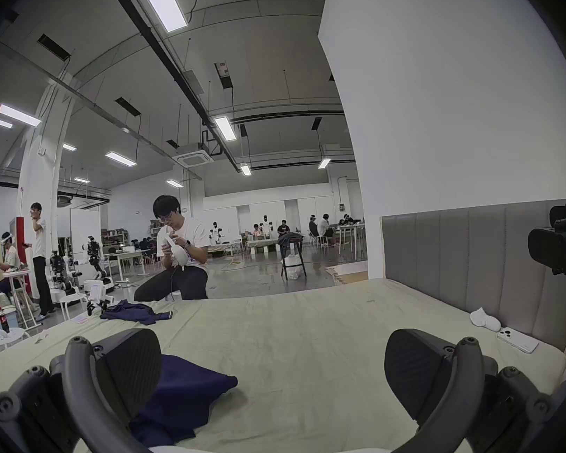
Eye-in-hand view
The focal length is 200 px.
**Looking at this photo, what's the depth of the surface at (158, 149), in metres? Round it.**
5.89 metres

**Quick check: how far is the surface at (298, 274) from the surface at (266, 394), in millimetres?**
2949 millimetres

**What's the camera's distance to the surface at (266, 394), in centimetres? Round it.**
34 centimetres

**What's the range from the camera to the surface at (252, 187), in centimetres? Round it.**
797 centimetres

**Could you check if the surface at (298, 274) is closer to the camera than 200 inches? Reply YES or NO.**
YES

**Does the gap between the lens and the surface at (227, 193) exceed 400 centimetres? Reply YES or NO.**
YES

